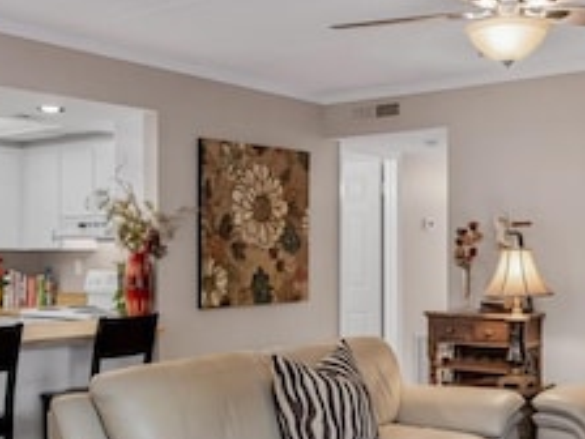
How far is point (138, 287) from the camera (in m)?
5.15
